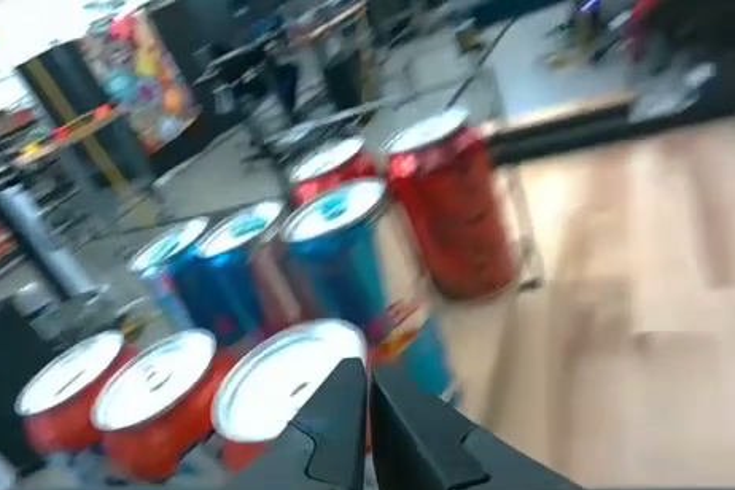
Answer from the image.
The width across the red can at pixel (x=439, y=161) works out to 2.1 inches.
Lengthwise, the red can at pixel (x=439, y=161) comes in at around 4.9 inches.
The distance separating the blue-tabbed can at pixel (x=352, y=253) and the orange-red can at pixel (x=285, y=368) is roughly 3.0 inches.
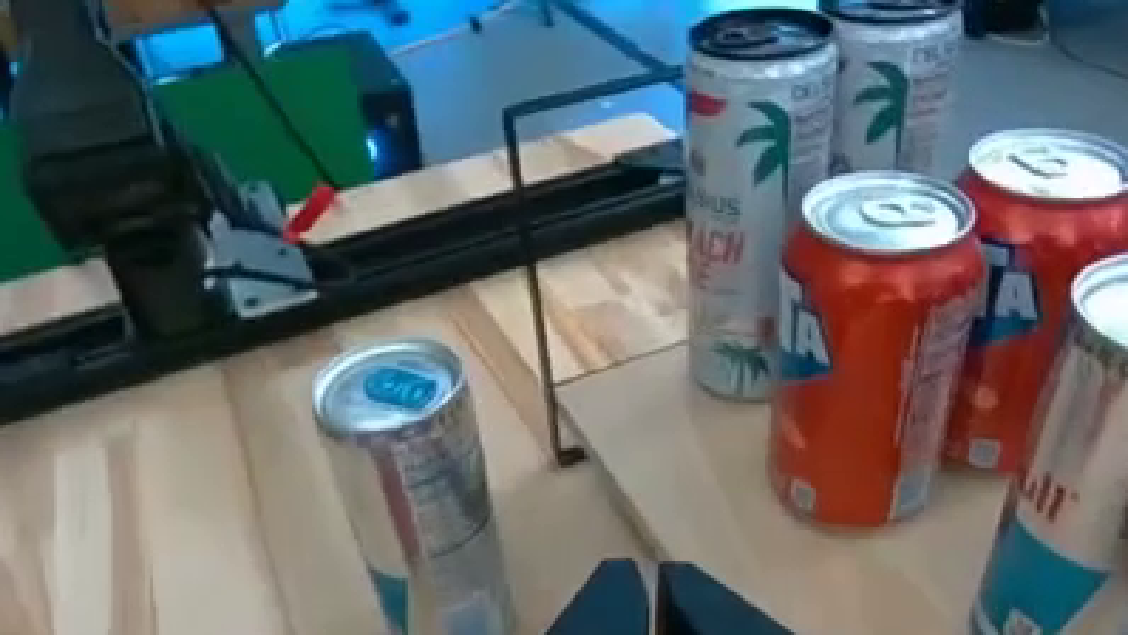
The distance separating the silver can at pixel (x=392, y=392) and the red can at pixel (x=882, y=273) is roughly 6.3 inches.
